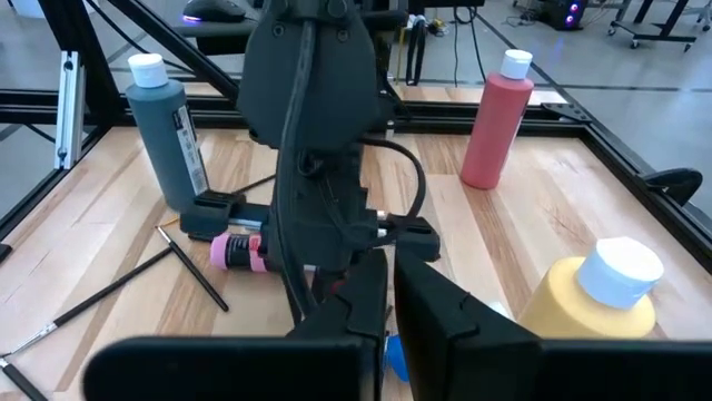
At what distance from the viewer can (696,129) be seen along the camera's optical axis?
2.495m

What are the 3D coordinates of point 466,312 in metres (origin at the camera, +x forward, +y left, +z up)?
(0.067, -0.021, -0.021)

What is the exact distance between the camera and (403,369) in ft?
0.877

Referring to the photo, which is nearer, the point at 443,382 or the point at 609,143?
the point at 443,382

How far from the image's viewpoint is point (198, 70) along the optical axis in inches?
18.97

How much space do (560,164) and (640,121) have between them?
8.876ft

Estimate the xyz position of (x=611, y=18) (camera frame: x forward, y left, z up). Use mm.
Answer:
(4400, -3134, 2245)

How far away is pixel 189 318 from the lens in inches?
12.07

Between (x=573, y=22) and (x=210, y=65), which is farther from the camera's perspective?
(x=573, y=22)

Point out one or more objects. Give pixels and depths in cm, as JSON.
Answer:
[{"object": "grey bottle", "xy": [167, 127], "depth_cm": 33.9}]

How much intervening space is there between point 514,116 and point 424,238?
0.226 metres

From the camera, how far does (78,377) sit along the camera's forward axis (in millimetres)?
265

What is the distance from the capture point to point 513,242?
394 mm

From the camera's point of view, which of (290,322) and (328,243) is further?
(290,322)

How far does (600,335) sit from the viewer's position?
169mm

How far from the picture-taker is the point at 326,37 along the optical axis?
153 millimetres

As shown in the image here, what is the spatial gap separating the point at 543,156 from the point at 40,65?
3435 mm

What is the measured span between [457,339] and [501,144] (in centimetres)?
40.2
